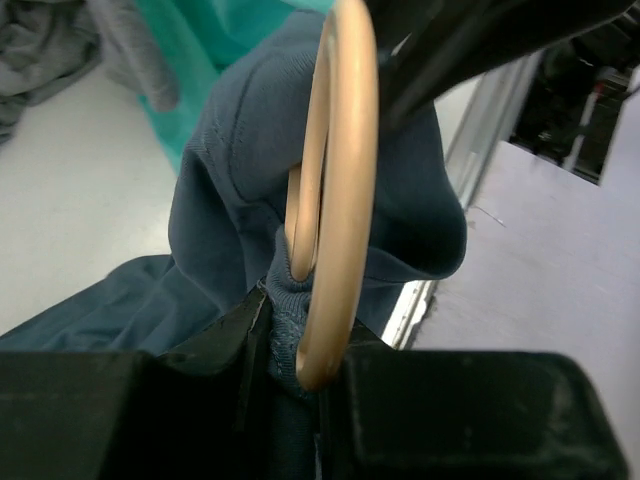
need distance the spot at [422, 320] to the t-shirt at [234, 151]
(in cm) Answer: 31.4
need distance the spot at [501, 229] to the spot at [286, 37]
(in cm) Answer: 36.9
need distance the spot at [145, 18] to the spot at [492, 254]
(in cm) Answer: 38.5
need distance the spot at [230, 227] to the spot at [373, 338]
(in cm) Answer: 10.2
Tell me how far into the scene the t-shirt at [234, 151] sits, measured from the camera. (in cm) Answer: 13.0
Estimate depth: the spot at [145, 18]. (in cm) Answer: 29.9
